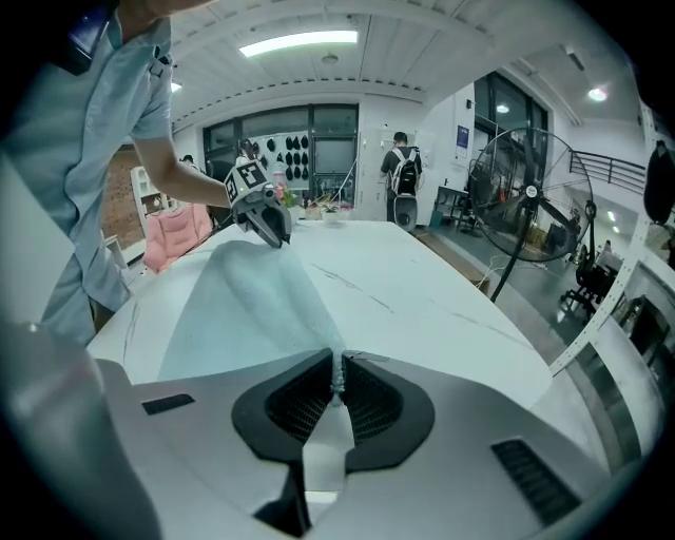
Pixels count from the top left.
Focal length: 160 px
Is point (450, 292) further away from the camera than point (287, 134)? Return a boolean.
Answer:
false
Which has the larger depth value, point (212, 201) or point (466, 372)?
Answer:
Point (212, 201) is further away.
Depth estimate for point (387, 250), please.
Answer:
It's about 39.1 cm away.
